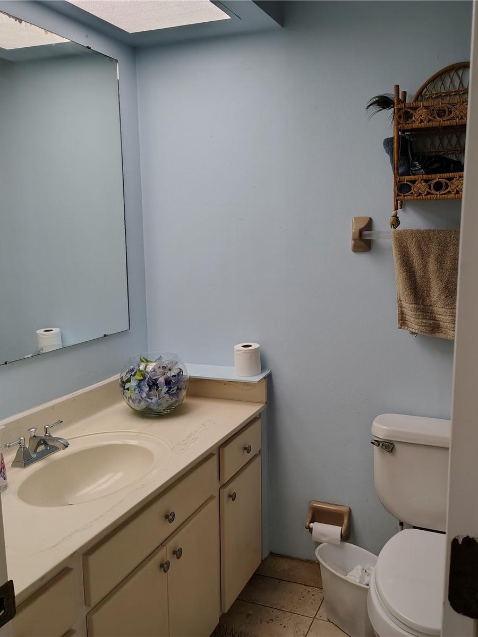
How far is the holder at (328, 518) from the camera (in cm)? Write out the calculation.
Endpoints: (305, 521), (350, 530)
True span ≈ 18.5 cm
Span in pixels = √((350 - 305)² + (530 - 521)²) = 46 px
Focal length ≈ 590 px
Depth = focal length · true span / span in pixels = 590 · 18.5 / 46 = 237.3 cm
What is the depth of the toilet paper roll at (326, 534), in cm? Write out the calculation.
Endpoints: (311, 532), (341, 534)
True span ≈ 11.8 cm
Span in pixels = √((341 - 311)² + (534 - 532)²) = 30 px
Depth = focal length · true span / span in pixels = 590 · 11.8 / 30 = 232.1 cm
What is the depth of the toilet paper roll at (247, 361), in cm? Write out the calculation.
Endpoints: (247, 342), (247, 377)
True span ≈ 13.7 cm
Span in pixels = 377 - 342 = 35 px
Depth = focal length · true span / span in pixels = 590 · 13.7 / 35 = 230.9 cm
